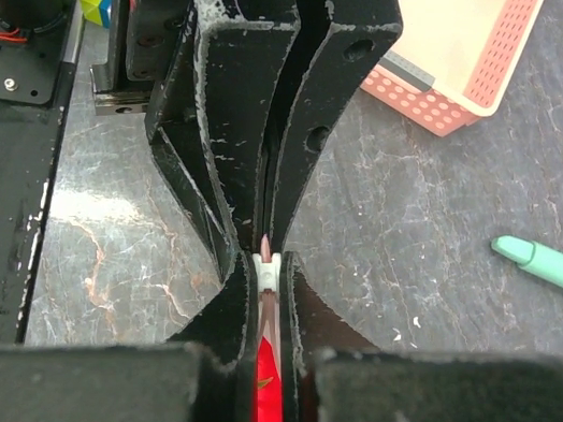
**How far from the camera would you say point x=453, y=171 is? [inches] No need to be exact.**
20

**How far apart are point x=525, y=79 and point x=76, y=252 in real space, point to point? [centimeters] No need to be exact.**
53

